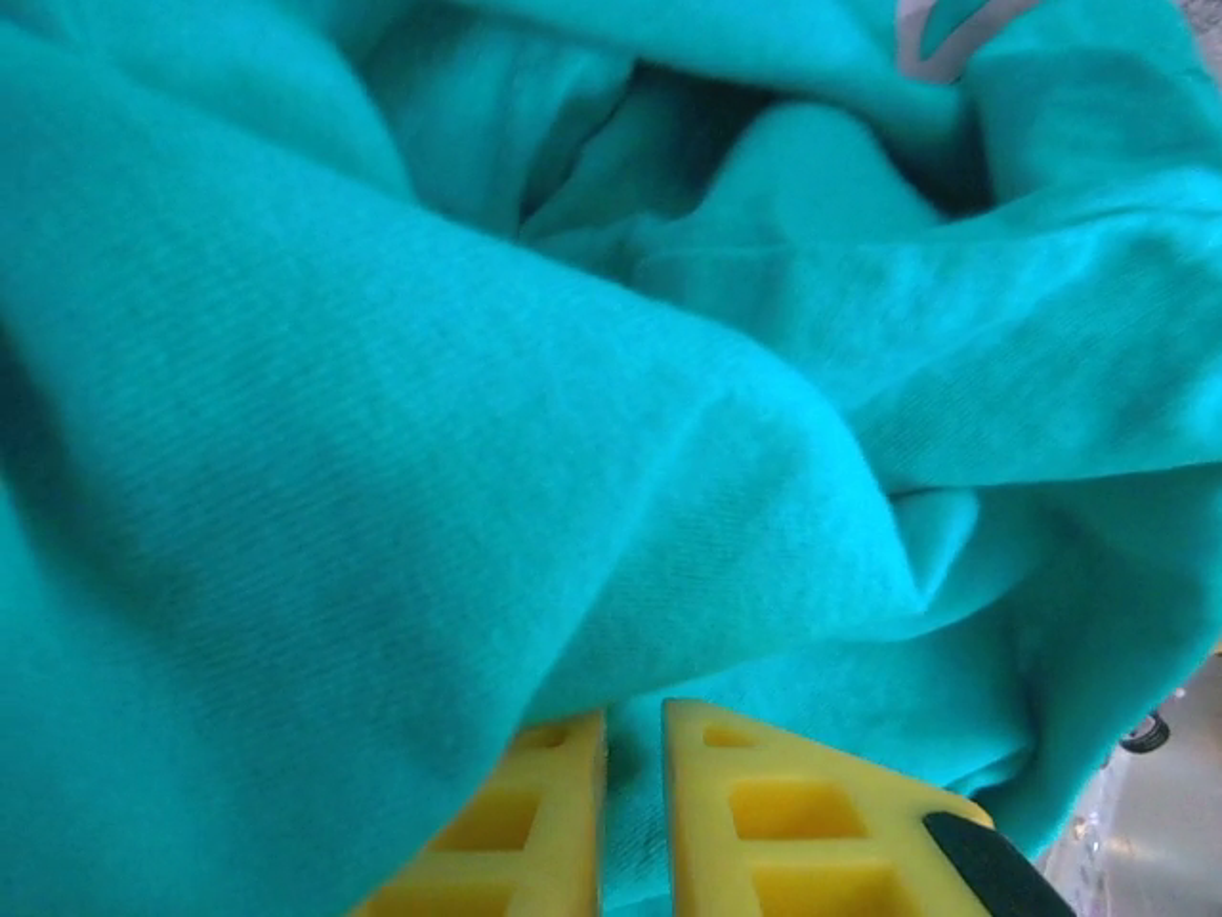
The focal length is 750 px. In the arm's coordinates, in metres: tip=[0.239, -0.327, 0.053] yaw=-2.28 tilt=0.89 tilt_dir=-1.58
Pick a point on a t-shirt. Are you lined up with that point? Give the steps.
T-shirt: at (573, 383)
Where the gripper would land if it went straight down: (630, 741)
Error right in the image: about -0.028 m
Error up in the image: about 0.038 m
Image right, in the arm's axes = (cos(yaw), sin(yaw)) = (cos(-2.28), sin(-2.28)) = (-0.651, -0.759)
Image up, in the arm's axes = (-sin(yaw), cos(yaw)) = (0.759, -0.651)
Move = error right * image right + error up * image up = -0.028 * (-0.651, -0.759) + 0.038 * (0.759, -0.651) = (0.047, -0.003) m
Goal = tip + move = (0.239, -0.327) + (0.047, -0.003) = (0.286, -0.330) m
Length of the move = sqrt(0.047^2 + (-0.003)^2) = 0.047 m
Lined up (within 0.02 m)? 0.047 >= 0.02, so no
